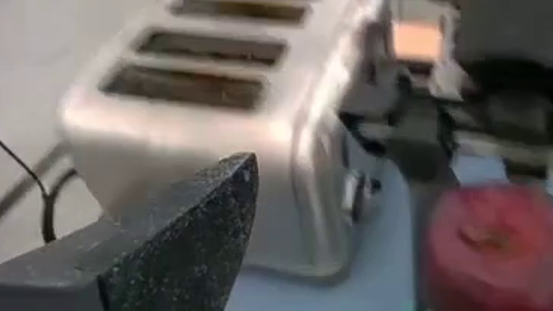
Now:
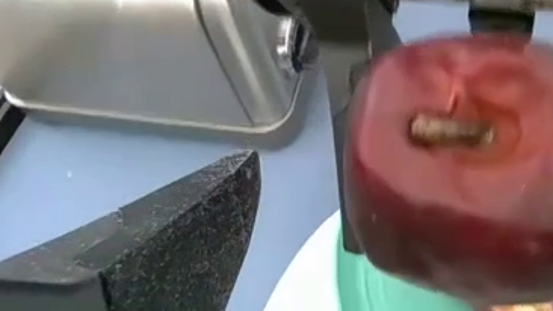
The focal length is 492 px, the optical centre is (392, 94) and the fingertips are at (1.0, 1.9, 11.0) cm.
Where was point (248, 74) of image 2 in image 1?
[318, 225]
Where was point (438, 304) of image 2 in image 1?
out of view
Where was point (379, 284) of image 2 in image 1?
out of view
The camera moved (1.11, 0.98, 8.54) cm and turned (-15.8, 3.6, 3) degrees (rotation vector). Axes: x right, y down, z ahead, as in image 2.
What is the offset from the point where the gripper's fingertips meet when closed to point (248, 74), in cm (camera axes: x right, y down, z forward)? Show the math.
Match in image 1: (318, 225)
Lens distortion: small
Without the rotation = (318, 225) rotated by (15.8, -3.6, -3) degrees = (292, 91)
Disparity in x = 292 - 248 = 44 px
Pixels from centre = 292 - 392 = -100 px
Depth = (focal length * move right - pixels from centre * move ahead) / disparity = (492 * 1.11 - (-100) * 8.54) / 44 = (546.12 - (-854)) / 44 = 1400.12 / 44 = 31.8 cm
Right of the camera = (x - centre x) * depth / focal length = (248 - 392) * 31.8 / 492 = -9.3 cm
Down from the camera = (y - centre y) * depth / focal length = (74 - 94) * 31.8 / 492 = -1.3 cm
From the fingertips = (right, down, depth) - fingertips = (-9.3, -1.3, 31.8) - (1.0, 1.9, 11.0) = (-10.3, -3.2, 20.8) cm
Would closing now pinch that exact spot? no
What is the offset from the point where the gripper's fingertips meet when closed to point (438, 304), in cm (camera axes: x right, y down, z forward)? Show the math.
Match in image 1: out of view, so can't triangulate
Estimated depth ≈ 32.6 cm
Right of the camera = (x - centre x) * depth / focal length = (438 - 392) * 32.6 / 492 = 3.0 cm
Down from the camera = (y - centre y) * depth / focal length = (304 - 94) * 32.6 / 492 = 13.9 cm
From the fingertips = (right, down, depth) - fingertips = (3.0, 13.9, 32.6) - (1.0, 1.9, 11.0) = (2.0, 12.0, 21.6) cm
Would closing now pinch that exact spot? no
